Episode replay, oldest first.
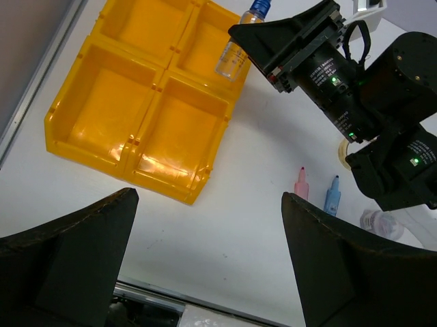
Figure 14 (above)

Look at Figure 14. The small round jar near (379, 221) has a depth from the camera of 509 millimetres.
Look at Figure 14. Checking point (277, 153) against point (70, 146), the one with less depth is point (70, 146).
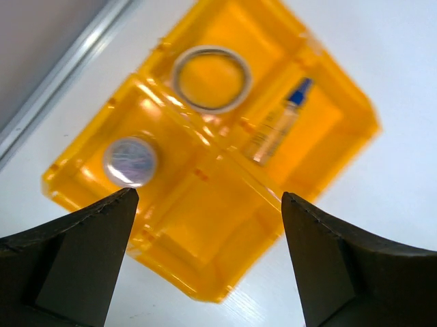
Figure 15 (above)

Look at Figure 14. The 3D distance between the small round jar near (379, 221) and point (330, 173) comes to 127 millimetres.
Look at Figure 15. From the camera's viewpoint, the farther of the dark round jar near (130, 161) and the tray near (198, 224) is the tray.
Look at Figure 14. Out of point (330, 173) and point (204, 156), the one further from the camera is point (330, 173).
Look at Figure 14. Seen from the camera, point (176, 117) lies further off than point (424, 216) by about 213 millimetres.
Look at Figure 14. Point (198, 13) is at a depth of 427 millimetres.
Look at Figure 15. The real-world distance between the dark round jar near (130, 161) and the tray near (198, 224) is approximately 136 millimetres.
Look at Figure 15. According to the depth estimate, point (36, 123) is 336 millimetres from the camera.
